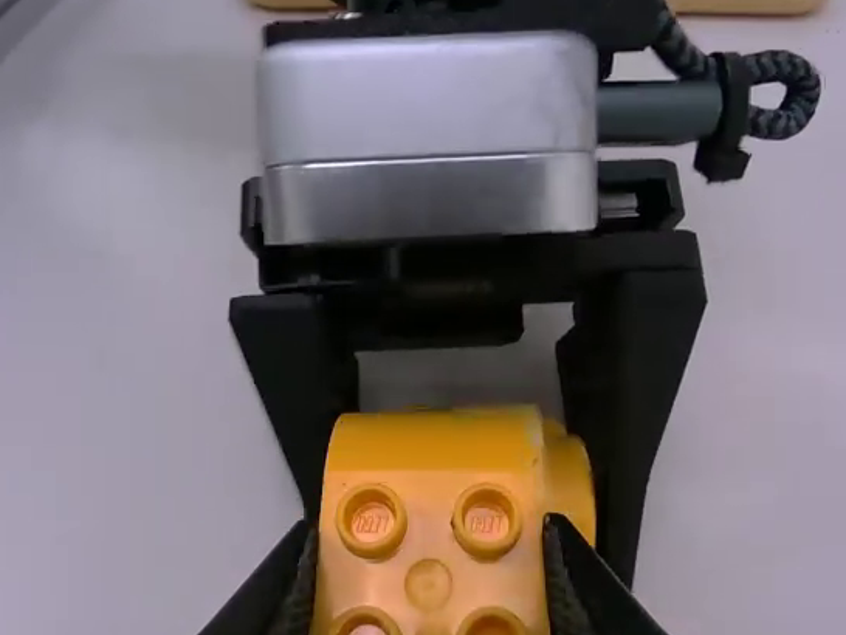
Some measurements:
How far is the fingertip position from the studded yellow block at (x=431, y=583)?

Looks like 0.9 centimetres.

